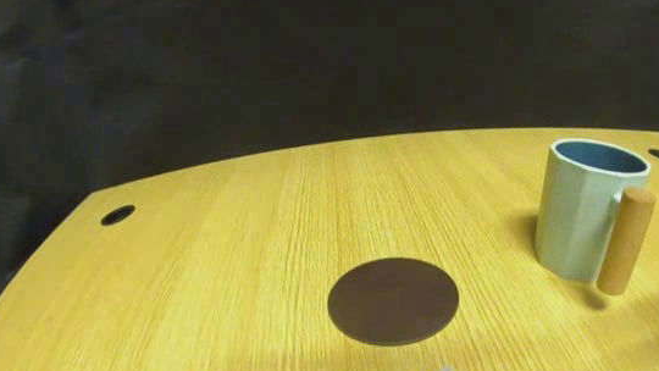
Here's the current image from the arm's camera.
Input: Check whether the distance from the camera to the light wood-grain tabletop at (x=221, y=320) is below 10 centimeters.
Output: no
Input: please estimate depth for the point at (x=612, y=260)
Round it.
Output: approximately 18 centimeters
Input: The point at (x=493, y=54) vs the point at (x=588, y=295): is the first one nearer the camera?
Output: no
